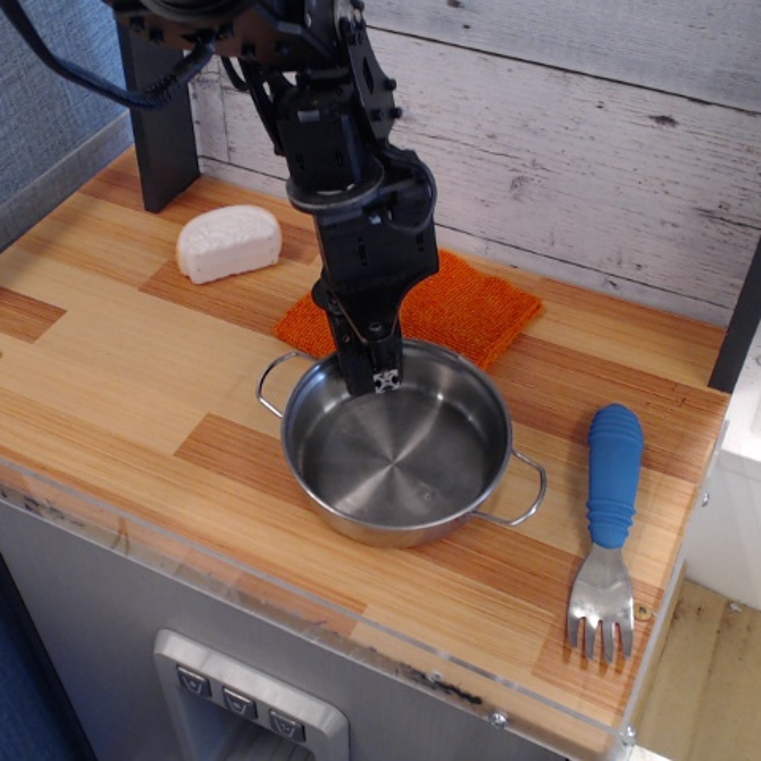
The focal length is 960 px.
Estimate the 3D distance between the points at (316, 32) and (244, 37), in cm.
2.3
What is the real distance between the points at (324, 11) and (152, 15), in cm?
6.0
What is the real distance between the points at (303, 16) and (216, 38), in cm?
2.9
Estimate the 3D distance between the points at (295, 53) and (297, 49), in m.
0.004
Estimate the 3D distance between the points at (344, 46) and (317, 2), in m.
0.027
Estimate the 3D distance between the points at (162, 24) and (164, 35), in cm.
1.1
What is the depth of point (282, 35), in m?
0.301
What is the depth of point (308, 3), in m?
0.304
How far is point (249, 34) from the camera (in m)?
0.300
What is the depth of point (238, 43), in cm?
31.0
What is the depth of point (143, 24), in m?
0.292
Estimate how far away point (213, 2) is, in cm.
26.3
